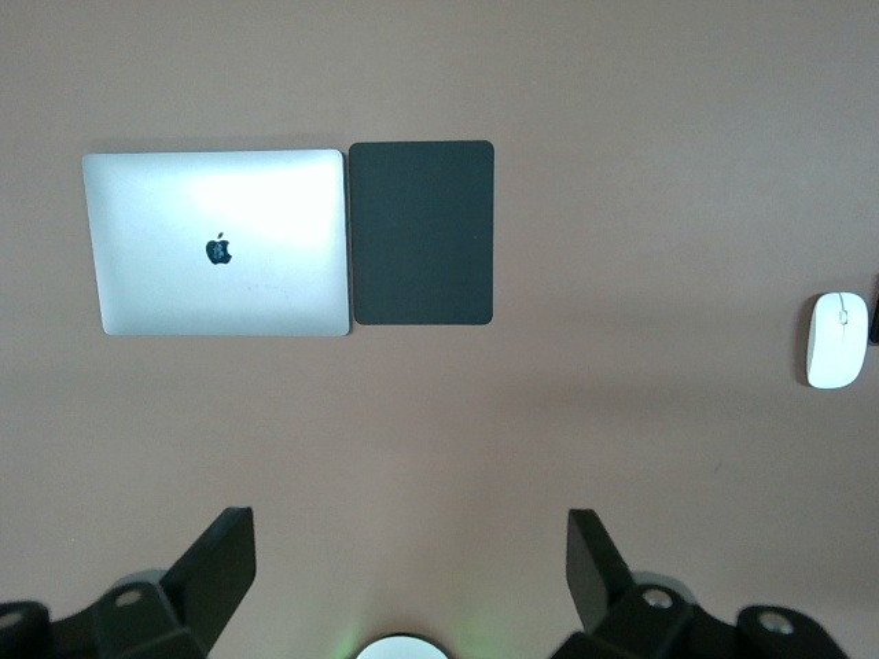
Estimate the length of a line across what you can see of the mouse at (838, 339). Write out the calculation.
Real size ≈ 11.0 cm
Edges: (836, 387), (841, 292)
Size in pixels = √((841 - 836)² + (387 - 292)²) = 95 px
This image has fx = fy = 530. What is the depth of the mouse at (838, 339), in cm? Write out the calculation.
Depth = focal length · real size / size in pixels = 530 · 11.0 / 95 = 61.4 cm
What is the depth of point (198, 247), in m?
0.619
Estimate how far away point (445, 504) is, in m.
0.674
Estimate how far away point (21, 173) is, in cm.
61.8
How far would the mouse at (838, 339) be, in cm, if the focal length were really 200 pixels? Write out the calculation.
Depth = focal length · real size / size in pixels = 200 · 11.0 / 95 = 23.2 cm
